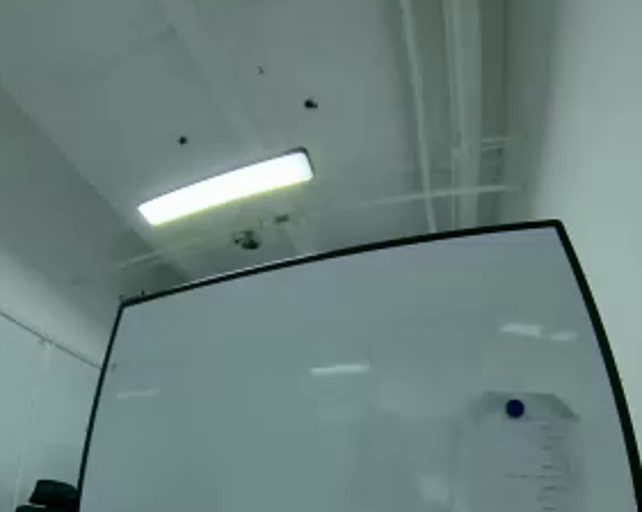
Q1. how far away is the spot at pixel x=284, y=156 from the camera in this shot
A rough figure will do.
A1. 2.0 m.

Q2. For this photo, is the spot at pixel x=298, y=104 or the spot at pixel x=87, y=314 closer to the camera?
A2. The spot at pixel x=298, y=104.

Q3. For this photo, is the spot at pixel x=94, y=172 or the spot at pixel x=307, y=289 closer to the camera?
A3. The spot at pixel x=307, y=289.

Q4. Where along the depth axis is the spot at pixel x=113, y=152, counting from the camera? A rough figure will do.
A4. 2.9 m.

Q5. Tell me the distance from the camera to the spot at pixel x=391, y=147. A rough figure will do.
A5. 2.8 m.

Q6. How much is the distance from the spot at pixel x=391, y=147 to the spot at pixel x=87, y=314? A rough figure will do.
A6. 3.1 m.

